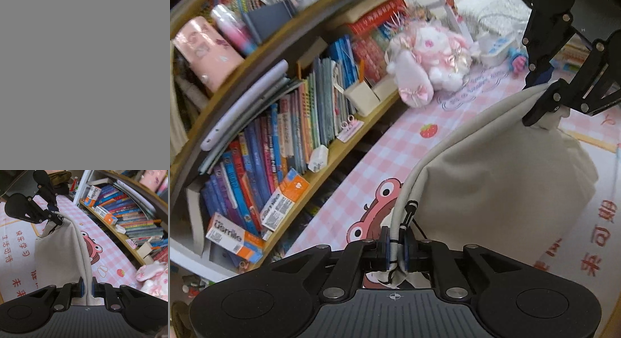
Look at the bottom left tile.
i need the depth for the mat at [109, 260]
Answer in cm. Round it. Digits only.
39
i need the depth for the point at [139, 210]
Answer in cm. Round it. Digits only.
40
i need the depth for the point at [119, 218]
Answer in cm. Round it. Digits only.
52
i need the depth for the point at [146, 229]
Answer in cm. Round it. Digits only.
41
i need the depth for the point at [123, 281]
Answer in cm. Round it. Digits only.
34
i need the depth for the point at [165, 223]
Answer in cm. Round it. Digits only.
35
